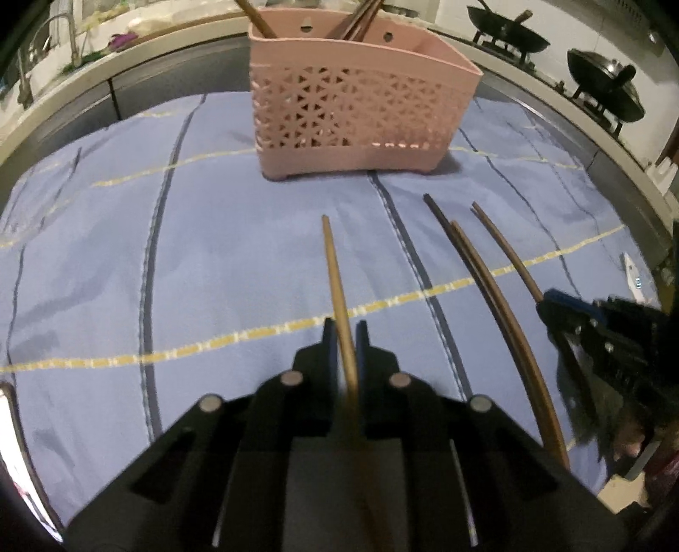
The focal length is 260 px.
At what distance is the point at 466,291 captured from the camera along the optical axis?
0.15 m

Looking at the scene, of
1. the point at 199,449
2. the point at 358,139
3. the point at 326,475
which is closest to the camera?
the point at 199,449

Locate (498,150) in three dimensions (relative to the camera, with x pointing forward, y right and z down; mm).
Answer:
(280, 206, -158)

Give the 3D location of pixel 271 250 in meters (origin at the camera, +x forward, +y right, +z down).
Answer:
(0.147, -0.042, -0.011)

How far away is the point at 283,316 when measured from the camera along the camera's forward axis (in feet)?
0.42

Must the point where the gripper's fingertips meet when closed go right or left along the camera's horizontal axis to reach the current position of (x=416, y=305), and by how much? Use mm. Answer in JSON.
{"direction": "right", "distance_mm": 42}

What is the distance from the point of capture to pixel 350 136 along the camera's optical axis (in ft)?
0.54

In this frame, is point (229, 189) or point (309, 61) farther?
point (229, 189)

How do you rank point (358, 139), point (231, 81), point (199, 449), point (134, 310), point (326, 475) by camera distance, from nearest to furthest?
point (199, 449) → point (326, 475) → point (134, 310) → point (358, 139) → point (231, 81)

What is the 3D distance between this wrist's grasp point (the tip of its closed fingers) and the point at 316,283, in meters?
0.03

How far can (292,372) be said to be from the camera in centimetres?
8.3

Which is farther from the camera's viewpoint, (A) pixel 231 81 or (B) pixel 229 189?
(A) pixel 231 81

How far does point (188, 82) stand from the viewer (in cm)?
37.0

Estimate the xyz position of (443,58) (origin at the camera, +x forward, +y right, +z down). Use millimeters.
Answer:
(162, 87, -183)

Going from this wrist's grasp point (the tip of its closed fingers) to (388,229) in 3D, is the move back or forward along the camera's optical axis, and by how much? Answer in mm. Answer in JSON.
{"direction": "forward", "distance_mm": 39}

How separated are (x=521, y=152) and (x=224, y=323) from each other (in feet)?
1.37

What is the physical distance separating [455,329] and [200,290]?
0.14 meters

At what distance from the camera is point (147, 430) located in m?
0.08

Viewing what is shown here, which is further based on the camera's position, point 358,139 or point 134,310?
point 358,139

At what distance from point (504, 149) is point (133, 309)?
42.7 centimetres

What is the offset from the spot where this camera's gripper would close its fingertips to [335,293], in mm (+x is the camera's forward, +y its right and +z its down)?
(7, -4, -22)

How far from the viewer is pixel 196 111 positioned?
232 millimetres

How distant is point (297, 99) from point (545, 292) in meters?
0.22

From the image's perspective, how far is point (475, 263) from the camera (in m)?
0.17

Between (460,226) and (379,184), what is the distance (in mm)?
70

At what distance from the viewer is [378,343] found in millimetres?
130

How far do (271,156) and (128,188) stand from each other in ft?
0.43
